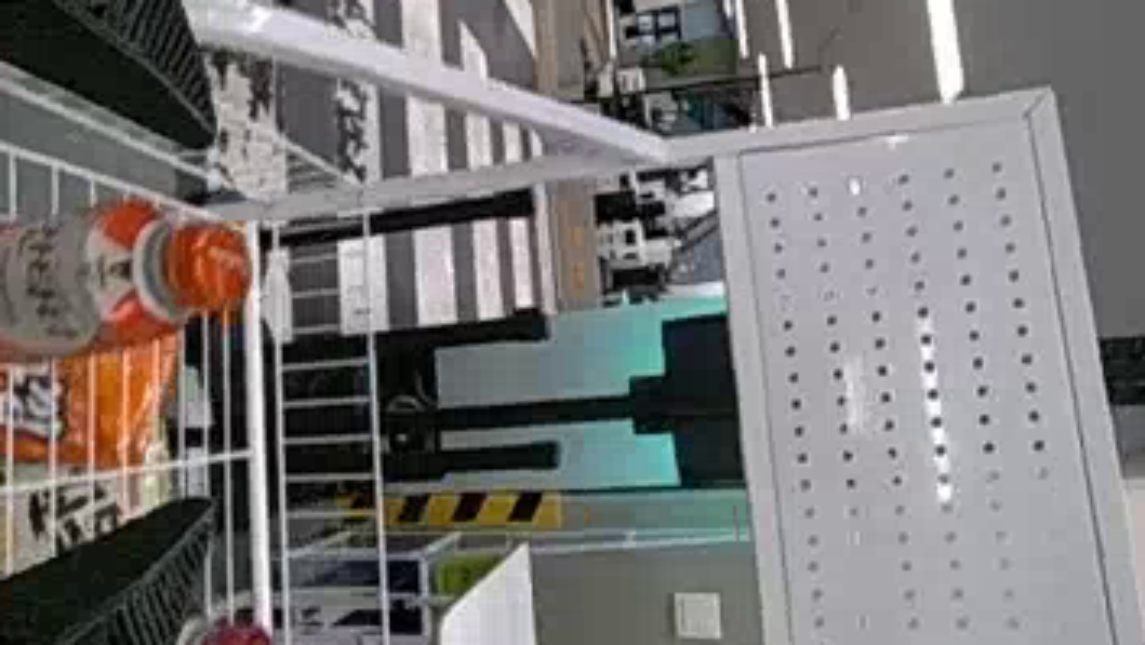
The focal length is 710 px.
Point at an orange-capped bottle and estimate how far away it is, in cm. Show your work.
Position in the image: (76, 283)
Opposite edges: (76, 215), (104, 349)
Size in pixels = sqrt((104 - 76)^2 + (349 - 215)^2) = 137 px
Real size: about 5.6 cm
Depth = focal length * real size / size in pixels = 710 * 5.6 / 137 = 29.0 cm
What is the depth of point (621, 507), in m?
2.082
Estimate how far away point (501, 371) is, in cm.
225.6
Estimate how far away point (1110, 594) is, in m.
0.375
